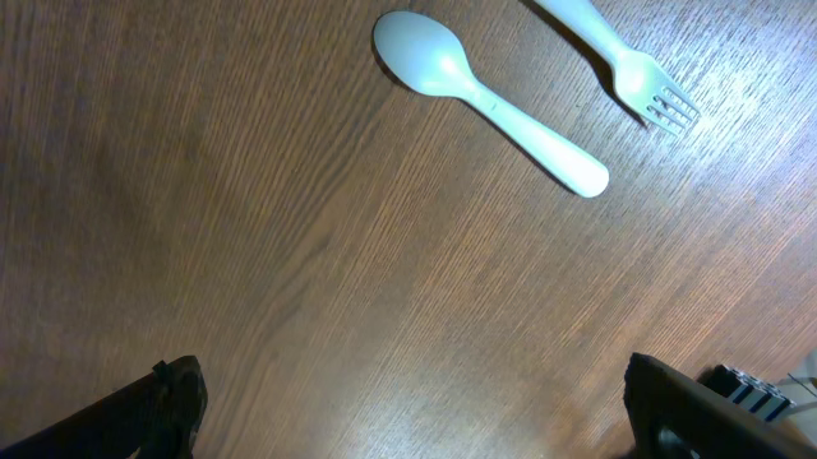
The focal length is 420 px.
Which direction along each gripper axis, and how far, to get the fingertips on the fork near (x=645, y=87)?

13.1 centimetres right, 4.8 centimetres up and 16.6 centimetres forward

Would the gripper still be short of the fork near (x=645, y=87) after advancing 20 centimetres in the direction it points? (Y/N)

N

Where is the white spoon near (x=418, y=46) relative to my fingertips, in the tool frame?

0.6 centimetres right, 6.8 centimetres up and 15.6 centimetres forward

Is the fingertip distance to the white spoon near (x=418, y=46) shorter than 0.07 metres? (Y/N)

N

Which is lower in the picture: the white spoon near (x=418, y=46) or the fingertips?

the fingertips

